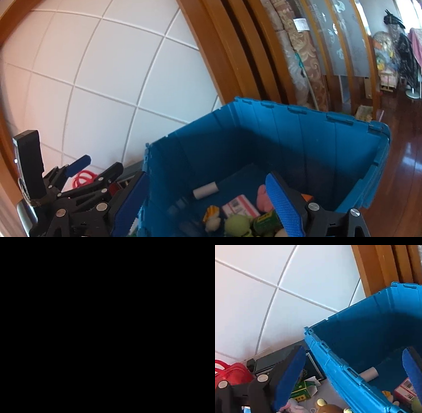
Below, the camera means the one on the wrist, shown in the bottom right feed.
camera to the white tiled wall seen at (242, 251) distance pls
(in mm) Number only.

592

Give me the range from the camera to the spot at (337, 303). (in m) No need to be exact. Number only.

0.84

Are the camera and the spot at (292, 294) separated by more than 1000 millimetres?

Nope

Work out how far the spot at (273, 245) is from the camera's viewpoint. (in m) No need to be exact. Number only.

0.63

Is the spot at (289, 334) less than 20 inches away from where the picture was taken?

Nope

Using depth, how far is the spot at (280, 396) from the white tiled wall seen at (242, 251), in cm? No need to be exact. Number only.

73

